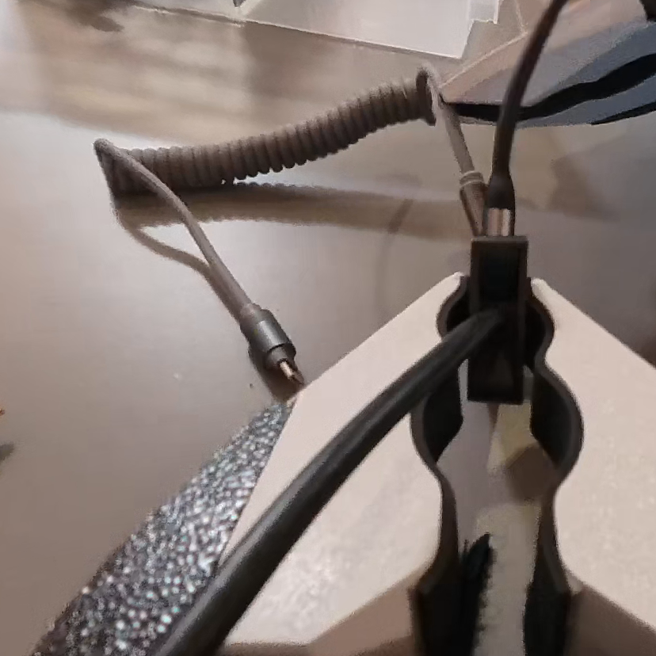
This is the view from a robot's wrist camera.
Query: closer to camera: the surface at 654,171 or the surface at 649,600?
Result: surface at 649,600
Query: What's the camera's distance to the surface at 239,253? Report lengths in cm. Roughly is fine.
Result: 26
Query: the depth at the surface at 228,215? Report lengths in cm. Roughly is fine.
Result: 28
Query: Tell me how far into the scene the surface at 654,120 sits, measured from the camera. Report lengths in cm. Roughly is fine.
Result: 33
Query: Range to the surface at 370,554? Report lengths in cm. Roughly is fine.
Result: 7
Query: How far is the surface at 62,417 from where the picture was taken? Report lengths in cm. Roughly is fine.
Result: 21
